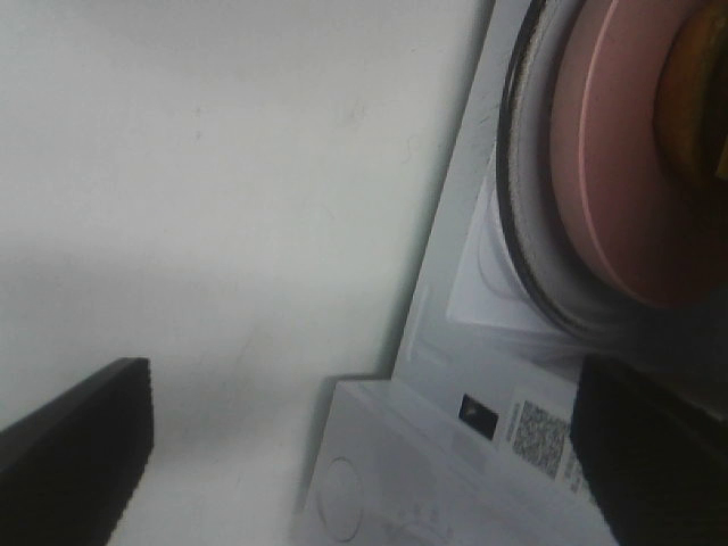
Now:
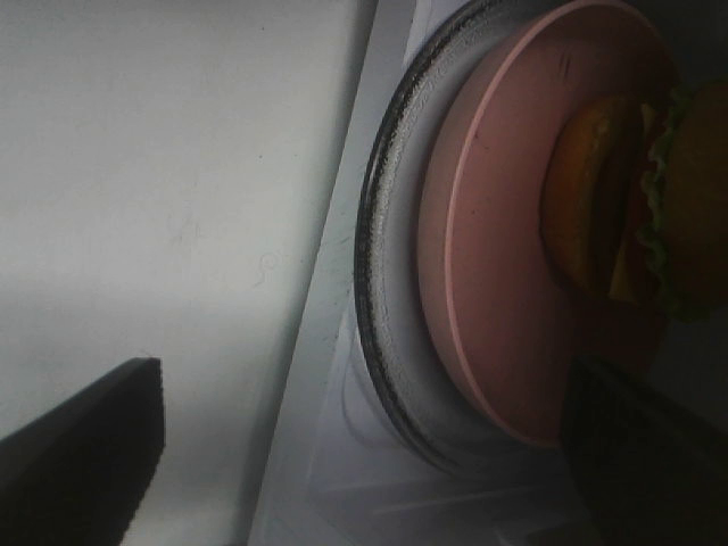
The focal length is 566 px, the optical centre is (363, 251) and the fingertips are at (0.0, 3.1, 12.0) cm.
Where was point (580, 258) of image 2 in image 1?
[692, 143]
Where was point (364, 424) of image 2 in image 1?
[494, 278]
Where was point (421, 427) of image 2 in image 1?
[543, 285]
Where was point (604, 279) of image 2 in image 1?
[713, 158]
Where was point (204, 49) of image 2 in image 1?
out of view
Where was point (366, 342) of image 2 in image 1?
[502, 200]
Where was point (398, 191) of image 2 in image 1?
[535, 76]
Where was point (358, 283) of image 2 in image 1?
[501, 146]
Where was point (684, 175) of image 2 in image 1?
out of view
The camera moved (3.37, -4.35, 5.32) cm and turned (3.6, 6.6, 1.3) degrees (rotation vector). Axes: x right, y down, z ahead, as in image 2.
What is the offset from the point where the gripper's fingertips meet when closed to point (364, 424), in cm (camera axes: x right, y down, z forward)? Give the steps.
In image 1: (494, 278)
Lens distortion: small
Corrected for the turn = (494, 278) rotated by (-3.6, -6.6, -1.3) degrees = (428, 311)
Parallax in y = 311 - 424 = -113 px
Pixels from centre = 311 - 251 = 60 px
Depth = (focal length · move down - pixels from centre · move ahead) / parallax = (566 · (-4.35) - 60 · 5.32) / (-113) = (-2462.1 - 319.2) / (-113) = -2781.3 / (-113) = 24.6 cm
Right of the camera = (x - centre x) · depth / focal length = (364 - 363) · 24.6 / 566 = 0.0 cm
Down from the camera = (y - centre y) · depth / focal length = (424 - 251) · 24.6 / 566 = 7.5 cm
From the fingertips = (right, down, depth) - fingertips = (0.0, 7.5, 24.6) - (0.0, 3.1, 12.0) = (0.0, 4.4, 12.6) cm
Would the fingertips close on that exact spot? no
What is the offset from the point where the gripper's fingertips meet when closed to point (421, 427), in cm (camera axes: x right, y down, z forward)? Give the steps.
In image 1: (543, 285)
Lens distortion: small
Corrected for the turn = (543, 285) rotated by (-3.6, -6.6, -1.3) degrees = (475, 316)
Parallax in y = 316 - 427 = -111 px
Pixels from centre = 316 - 251 = 65 px
Depth = (focal length · move down - pixels from centre · move ahead) / parallax = (566 · (-4.35) - 65 · 5.32) / (-111) = (-2462.1 - 345.8) / (-111) = -2807.9 / (-111) = 25.3 cm
Right of the camera = (x - centre x) · depth / focal length = (421 - 363) · 25.3 / 566 = 2.6 cm
Down from the camera = (y - centre y) · depth / focal length = (427 - 251) · 25.3 / 566 = 7.9 cm
From the fingertips = (right, down, depth) - fingertips = (2.6, 7.9, 25.3) - (0.0, 3.1, 12.0) = (2.6, 4.8, 13.3) cm
Would the fingertips close on that exact spot? no
